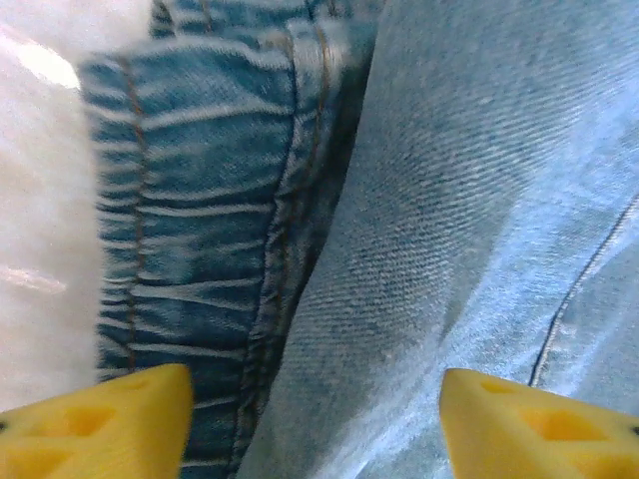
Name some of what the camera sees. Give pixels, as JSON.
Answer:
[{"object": "gathered waistband", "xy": [170, 249]}]

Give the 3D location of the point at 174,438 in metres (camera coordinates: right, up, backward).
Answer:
(-0.030, -0.042, -0.084)

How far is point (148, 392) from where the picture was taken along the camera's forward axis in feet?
0.247

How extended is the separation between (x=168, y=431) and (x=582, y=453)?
0.242 feet

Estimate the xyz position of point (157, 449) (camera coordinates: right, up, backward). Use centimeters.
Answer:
(-3.0, -4.0, -7.5)

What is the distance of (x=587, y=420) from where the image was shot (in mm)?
67

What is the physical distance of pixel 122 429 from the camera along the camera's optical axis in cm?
6.3

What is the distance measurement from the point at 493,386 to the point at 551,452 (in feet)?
0.075

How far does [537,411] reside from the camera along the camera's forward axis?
0.071 meters

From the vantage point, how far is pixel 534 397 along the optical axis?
0.074 m

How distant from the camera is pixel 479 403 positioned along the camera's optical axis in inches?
2.91

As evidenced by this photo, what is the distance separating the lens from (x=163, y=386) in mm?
79

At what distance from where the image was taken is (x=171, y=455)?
0.082 metres
